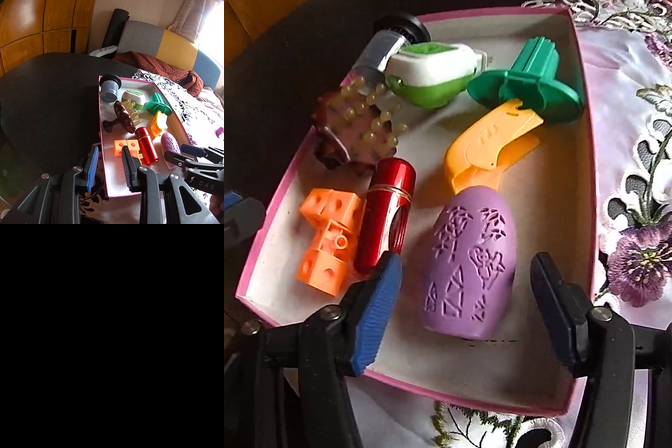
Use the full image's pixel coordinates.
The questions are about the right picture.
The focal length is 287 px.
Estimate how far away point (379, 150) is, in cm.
17.0
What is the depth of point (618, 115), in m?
0.182
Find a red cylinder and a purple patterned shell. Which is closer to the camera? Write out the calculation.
Red cylinder: pixel (386, 212), depth ≈ 14.7 cm
Purple patterned shell: pixel (469, 268), depth ≈ 11.7 cm
Depths: 11.7 < 14.7
Closer to the camera: purple patterned shell
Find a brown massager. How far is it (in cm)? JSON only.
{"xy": [355, 130], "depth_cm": 16.0}
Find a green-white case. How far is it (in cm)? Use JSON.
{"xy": [437, 73], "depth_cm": 17.6}
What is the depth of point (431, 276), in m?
0.120
